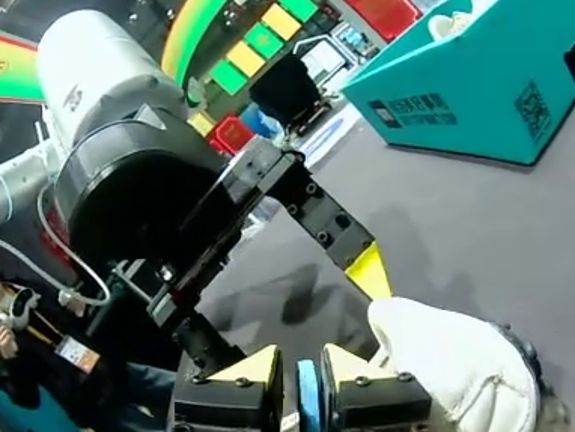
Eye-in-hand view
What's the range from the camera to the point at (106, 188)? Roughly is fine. Maybe 11 cm.
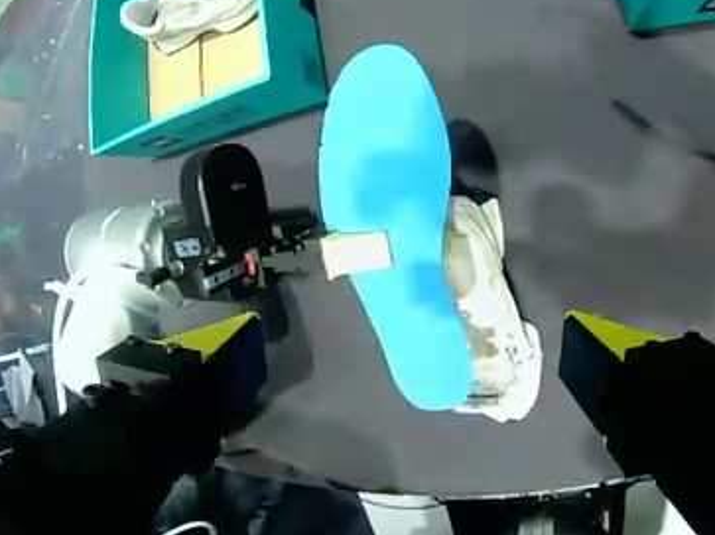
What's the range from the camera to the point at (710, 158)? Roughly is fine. Maybe 35 cm.
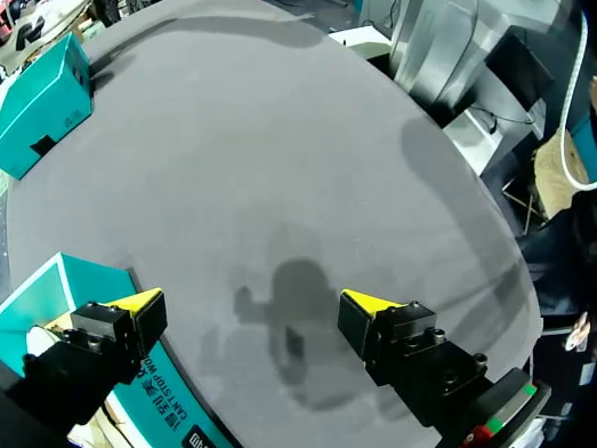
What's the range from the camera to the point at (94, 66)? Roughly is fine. Maybe 41 cm.
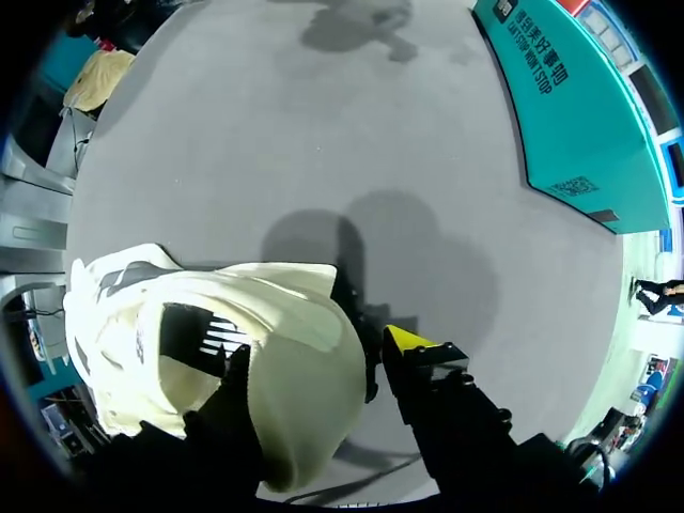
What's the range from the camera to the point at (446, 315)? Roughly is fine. Maybe 15 cm.
